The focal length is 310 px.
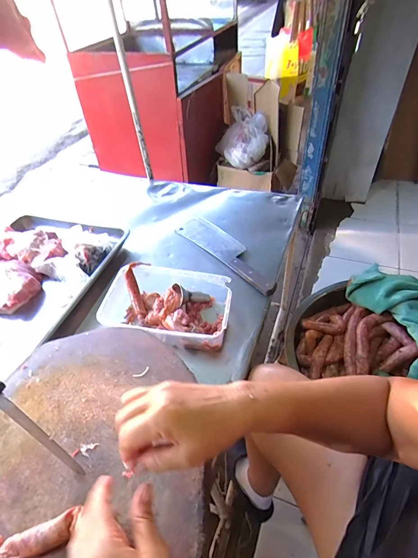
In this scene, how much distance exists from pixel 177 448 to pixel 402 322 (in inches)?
24.96

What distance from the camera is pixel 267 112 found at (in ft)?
5.433

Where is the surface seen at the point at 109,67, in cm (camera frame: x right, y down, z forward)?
(-42.7, -90.8, 134.6)

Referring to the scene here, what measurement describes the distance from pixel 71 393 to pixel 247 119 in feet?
5.415

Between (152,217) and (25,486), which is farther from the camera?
(152,217)

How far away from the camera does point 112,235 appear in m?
0.837

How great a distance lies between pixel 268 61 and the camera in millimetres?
2426

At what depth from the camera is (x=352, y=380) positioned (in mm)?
383

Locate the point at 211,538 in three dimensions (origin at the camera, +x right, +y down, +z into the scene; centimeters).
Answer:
(0.7, 66.1, 79.8)

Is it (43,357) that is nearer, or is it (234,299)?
(43,357)

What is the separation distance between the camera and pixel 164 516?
1.186ft

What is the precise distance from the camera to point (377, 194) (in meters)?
2.019

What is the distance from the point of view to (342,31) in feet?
3.985

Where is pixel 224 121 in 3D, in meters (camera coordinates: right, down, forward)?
(0.086, -0.897, 1.792)

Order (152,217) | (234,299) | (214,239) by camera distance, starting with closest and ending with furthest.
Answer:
(234,299)
(214,239)
(152,217)

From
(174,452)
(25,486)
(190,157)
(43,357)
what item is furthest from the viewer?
(190,157)

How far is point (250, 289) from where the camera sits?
2.309 feet

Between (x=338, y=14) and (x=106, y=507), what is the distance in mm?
1640

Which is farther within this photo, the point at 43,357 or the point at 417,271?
the point at 417,271

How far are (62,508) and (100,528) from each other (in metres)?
0.163

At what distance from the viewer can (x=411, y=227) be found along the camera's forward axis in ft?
5.726

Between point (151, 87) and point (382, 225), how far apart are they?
4.881ft

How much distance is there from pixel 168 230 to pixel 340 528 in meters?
0.723
